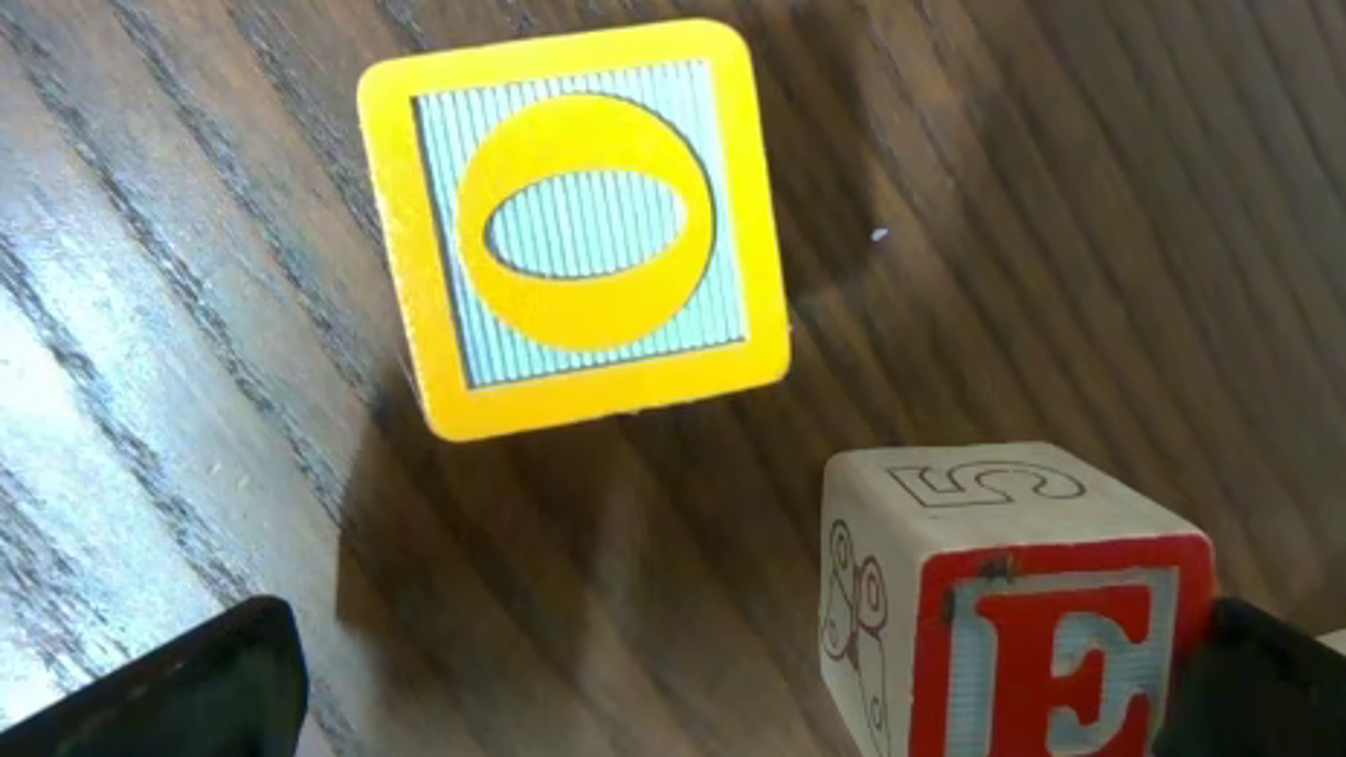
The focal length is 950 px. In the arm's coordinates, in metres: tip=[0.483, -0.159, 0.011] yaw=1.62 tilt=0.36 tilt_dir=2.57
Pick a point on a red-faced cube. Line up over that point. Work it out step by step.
Red-faced cube: pixel (1013, 607)
Spot straight below the gripper: (696, 585)
Offset right in the picture ≈ 0.024 m
Offset up in the picture ≈ 0.010 m (as if seen from straight overhead; perspective puts the point's pixel below the landing spot)
Picture right, in the arm's axes = (cos(yaw), sin(yaw)) = (cos(1.62), sin(1.62)) = (-0.049, 0.999)
Picture up, in the arm's axes = (-sin(yaw), cos(yaw)) = (-0.999, -0.049)
Move = offset right × picture right + offset up × picture up = 0.024 × (-0.049, 0.999) + 0.010 × (-0.999, -0.049) = (-0.011, 0.023) m
Goal = tip + move = (0.483, -0.159) + (-0.011, 0.023) = (0.472, -0.136) m
Distance to move = √((-0.011)² + 0.023²) = 0.025 m
Lined up already (within 0.02 m)? 0.025 ≥ 0.02, so no
